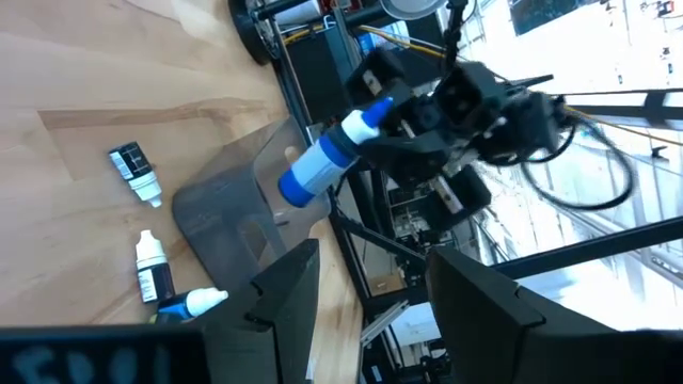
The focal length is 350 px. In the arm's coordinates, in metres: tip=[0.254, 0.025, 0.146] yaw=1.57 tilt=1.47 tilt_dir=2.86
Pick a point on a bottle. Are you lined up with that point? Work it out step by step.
Bottle: pixel (155, 278)
Spot straight below the gripper: (48, 337)
Gap right in the image ~ 0.025 m
Gap up in the image ~ 0.047 m
Image right, in the arm's axes = (cos(yaw), sin(yaw)) = (cos(1.57), sin(1.57)) = (0.001, 1.000)
Image up, in the arm's axes = (-sin(yaw), cos(yaw)) = (-1.000, 0.001)
Move = gap right * image right + gap up * image up = 0.025 * (0.001, 1.000) + 0.047 * (-1.000, 0.001) = (-0.047, 0.025) m
New position = tip + move = (0.254, 0.025) + (-0.047, 0.025) = (0.207, 0.050) m
Distance to move = sqrt((-0.047)**2 + 0.025**2) = 0.053 m
Lined up (within 0.02 m)? 0.053 >= 0.02, so no
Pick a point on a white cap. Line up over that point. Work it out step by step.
White cap: pixel (205, 298)
Spot straight below the gripper: (48, 337)
Gap right in the image ~ 0.046 m
Gap up in the image ~ 0.044 m
Image right, in the arm's axes = (cos(yaw), sin(yaw)) = (cos(1.57), sin(1.57)) = (0.001, 1.000)
Image up, in the arm's axes = (-sin(yaw), cos(yaw)) = (-1.000, 0.001)
Move = gap right * image right + gap up * image up = 0.046 * (0.001, 1.000) + 0.044 * (-1.000, 0.001) = (-0.044, 0.046) m
New position = tip + move = (0.254, 0.025) + (-0.044, 0.046) = (0.210, 0.071) m
Distance to move = sqrt((-0.044)**2 + 0.046**2) = 0.064 m
Already lined up (within 0.02 m)? 0.064 >= 0.02, so no
